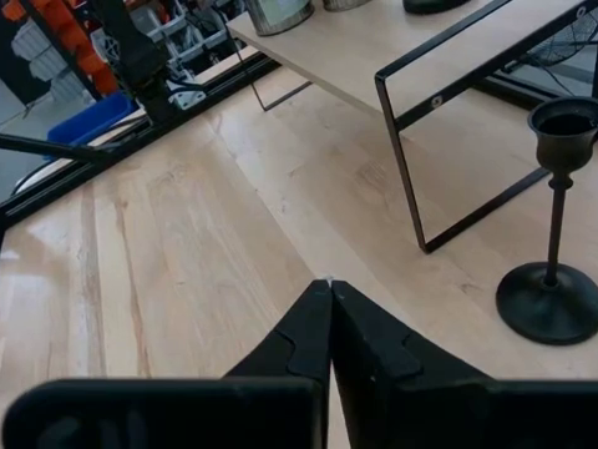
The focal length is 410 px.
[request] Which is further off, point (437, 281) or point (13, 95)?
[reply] Point (13, 95).
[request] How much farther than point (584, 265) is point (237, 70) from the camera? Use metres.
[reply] 0.48 m.
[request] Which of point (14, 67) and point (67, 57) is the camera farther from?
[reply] Point (14, 67).
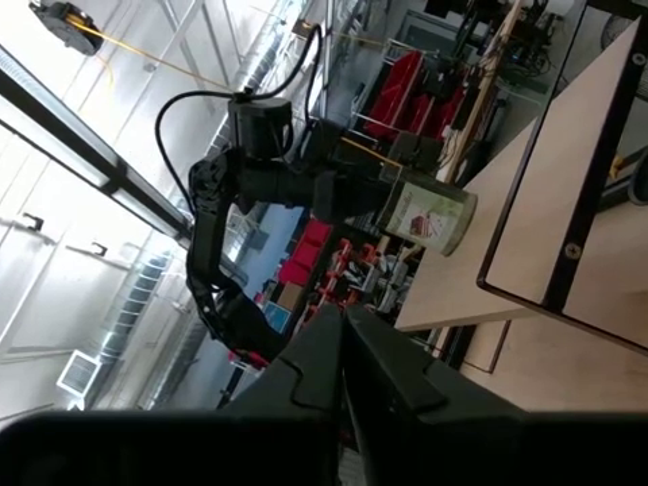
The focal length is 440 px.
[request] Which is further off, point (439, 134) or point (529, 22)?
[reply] Point (439, 134).
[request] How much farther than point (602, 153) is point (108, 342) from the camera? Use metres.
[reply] 3.50 m.
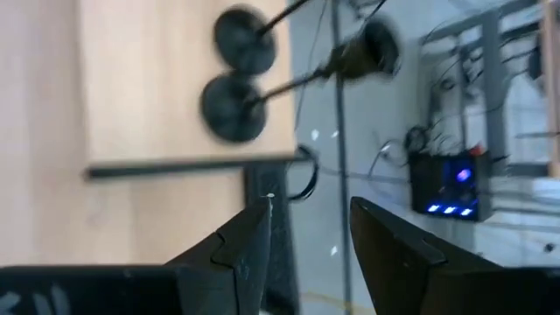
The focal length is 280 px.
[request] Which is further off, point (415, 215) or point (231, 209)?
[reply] Point (415, 215).
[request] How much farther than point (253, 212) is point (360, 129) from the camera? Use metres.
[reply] 1.80 m.
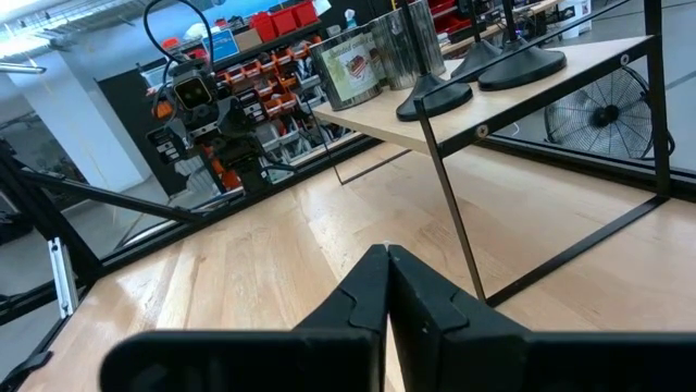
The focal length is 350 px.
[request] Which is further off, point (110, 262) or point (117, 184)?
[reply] Point (117, 184).
